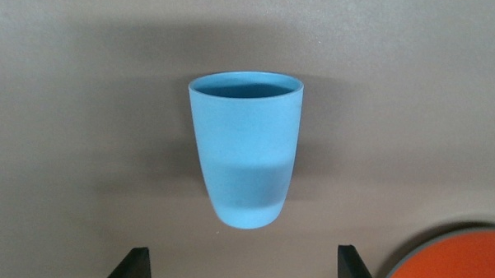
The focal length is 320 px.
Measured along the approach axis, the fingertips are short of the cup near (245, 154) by 1.9in.
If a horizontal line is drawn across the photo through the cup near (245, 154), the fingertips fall below it.
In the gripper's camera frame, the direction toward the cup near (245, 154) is up.
